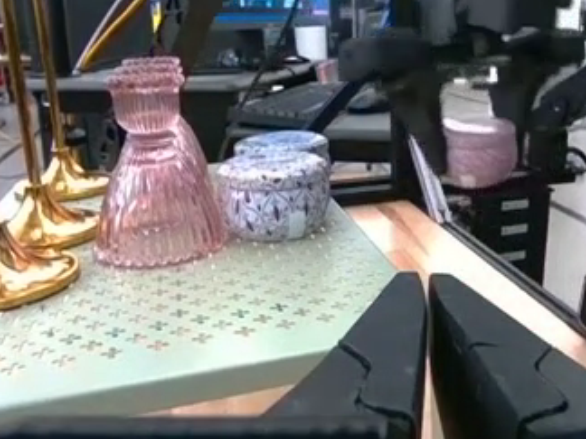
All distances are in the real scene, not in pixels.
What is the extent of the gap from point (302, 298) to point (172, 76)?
146 millimetres

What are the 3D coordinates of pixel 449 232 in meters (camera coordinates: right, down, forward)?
(0.189, 0.015, 0.692)

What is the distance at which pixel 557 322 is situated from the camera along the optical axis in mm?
473

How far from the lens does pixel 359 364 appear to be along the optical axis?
0.070m

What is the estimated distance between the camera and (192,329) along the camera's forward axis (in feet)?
0.818

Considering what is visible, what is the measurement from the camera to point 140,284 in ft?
0.963

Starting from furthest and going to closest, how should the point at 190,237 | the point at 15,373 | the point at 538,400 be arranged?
the point at 190,237 → the point at 15,373 → the point at 538,400

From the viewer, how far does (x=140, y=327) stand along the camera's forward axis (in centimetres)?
25.4

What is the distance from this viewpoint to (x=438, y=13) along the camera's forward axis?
38.2 centimetres

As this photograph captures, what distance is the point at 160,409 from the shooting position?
0.721 ft

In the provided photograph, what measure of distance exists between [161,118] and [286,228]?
3.51 inches

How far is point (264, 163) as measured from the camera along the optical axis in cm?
33.8

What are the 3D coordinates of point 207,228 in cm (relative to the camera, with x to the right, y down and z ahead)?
(-4.5, 0.5, 32.8)

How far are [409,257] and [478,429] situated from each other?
0.567 meters

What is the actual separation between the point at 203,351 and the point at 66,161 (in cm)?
26.2

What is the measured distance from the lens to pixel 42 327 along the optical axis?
0.258 meters

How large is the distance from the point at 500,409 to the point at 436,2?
0.369 m

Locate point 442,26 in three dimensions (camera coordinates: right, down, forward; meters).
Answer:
(0.101, -0.131, 0.383)

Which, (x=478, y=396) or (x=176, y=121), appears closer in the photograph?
(x=478, y=396)

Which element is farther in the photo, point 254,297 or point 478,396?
point 254,297

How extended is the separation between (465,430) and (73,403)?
0.557ft

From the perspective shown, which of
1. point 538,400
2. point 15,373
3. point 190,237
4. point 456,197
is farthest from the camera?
point 456,197

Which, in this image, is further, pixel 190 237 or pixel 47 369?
pixel 190 237
